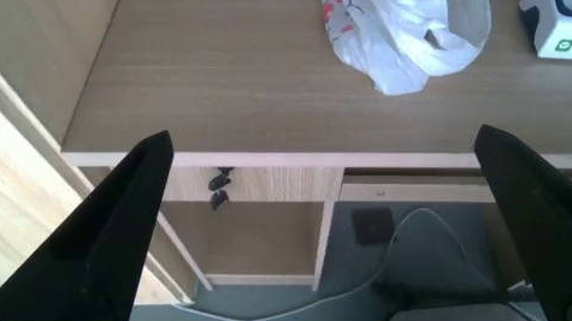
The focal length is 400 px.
Checking: how far is the spot at (509,174) from my camera right now?
11.0 cm, roughly.
how far away is the spot at (429,70) from the camera in this shot
42.8 cm from the camera.
How far is the spot at (178,293) from where the picture was taken?
Its depth is about 91.4 cm.
If you measured from the camera, would the spot at (385,149) or the spot at (71,305) be closer?
That would be the spot at (71,305).
Distance of the spot at (71,305) relative to the spot at (371,253)?
About 106.3 cm, straight-line.
What is the distance between the spot at (214,9) and the spot at (385,149), measured point to point?
I get 31.9 cm.
Please give distance of the spot at (509,174) from the spot at (178,293).
They're about 91.3 cm apart.
